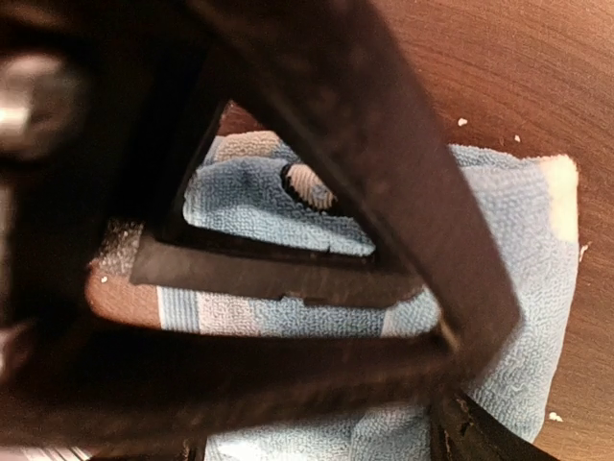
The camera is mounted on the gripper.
Where's the cloth at (252,189) relative to the claw, left or right?
Left

To get the cloth at (252,189) straight ahead of the gripper, up or down in its camera view?
Up

